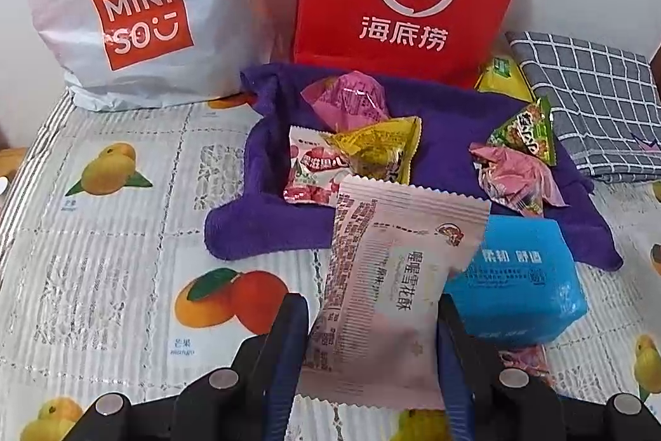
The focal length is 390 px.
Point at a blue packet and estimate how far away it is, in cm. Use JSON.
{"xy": [519, 293], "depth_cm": 24.2}
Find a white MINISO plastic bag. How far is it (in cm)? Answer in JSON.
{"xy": [149, 12], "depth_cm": 28.5}
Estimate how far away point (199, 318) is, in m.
0.24
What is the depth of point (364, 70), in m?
0.42
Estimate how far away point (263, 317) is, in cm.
25.6
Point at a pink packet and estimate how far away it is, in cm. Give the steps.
Location: (399, 239)
Endpoints: (371, 405), (417, 186)
Span in pixels = √((417 - 371)² + (405 - 186)²) = 224 px
Actual span ≈ 7.2 cm
Depth = focal length · actual span / span in pixels = 390 · 7.2 / 224 = 12.5 cm
